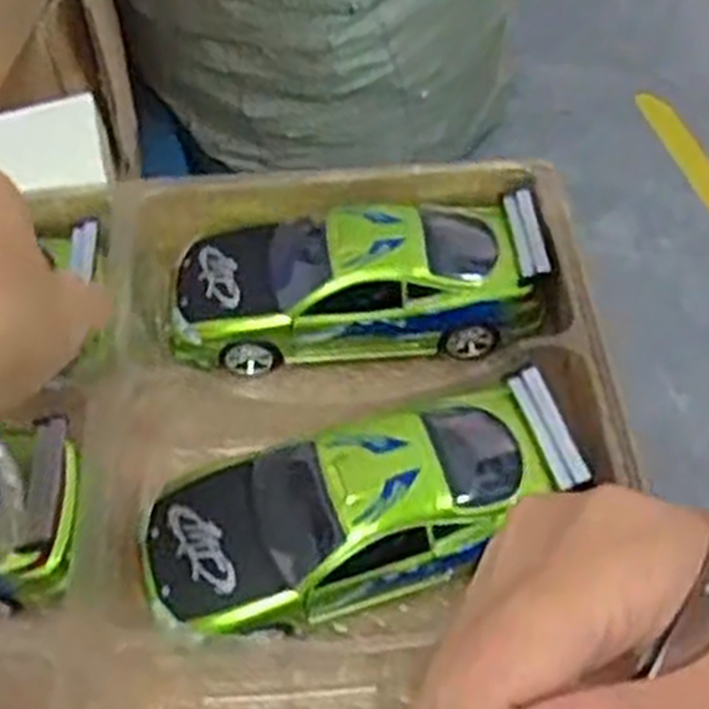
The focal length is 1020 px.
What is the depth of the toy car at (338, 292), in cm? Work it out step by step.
Opposite edges: (170, 311), (555, 265)
Actual size ≈ 13.6 cm
Apparent size = √((555 - 170)² + (311 - 265)²) = 388 px
Distance = focal length × actual size / apparent size = 1020 × 13.6 / 388 = 35.8 cm
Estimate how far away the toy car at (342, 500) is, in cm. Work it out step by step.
Opposite edges: (148, 593), (580, 448)
Actual size ≈ 13.4 cm
Apparent size = √((580 - 148)² + (593 - 448)²) = 456 px
Distance = focal length × actual size / apparent size = 1020 × 13.4 / 456 = 30.0 cm
